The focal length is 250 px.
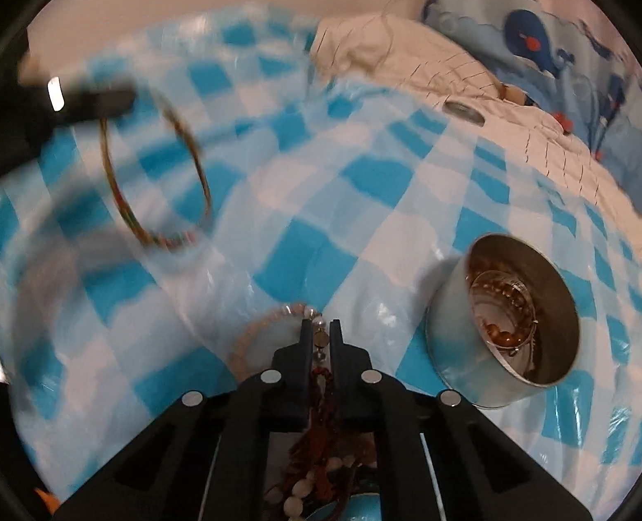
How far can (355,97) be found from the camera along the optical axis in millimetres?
294

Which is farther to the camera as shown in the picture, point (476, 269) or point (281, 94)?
point (281, 94)

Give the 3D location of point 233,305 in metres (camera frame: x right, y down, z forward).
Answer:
(-0.052, 0.027, 0.143)

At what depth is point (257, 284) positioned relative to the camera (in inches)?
5.98

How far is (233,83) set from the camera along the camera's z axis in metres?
0.267

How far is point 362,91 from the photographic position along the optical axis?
0.298m

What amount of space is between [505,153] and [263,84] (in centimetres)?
40.2

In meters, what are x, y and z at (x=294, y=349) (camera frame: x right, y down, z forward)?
(-0.011, 0.036, 0.097)

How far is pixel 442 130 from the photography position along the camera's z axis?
1.020 ft

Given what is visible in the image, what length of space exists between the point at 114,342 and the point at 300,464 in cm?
12.3

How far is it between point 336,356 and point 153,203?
20.2 cm

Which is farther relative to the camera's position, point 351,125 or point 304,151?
point 351,125

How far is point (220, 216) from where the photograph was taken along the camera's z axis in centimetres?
17.0

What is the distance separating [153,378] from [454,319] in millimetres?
154

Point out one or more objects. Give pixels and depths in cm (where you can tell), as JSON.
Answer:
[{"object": "pale bead bracelet", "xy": [256, 329]}, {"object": "blue checked plastic sheet", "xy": [320, 187], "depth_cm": 18.9}, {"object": "round metal tin", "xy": [502, 319], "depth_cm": 13.7}]

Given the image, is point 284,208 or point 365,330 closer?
point 365,330

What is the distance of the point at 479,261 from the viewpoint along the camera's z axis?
0.467ft

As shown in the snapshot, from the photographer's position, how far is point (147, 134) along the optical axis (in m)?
0.197
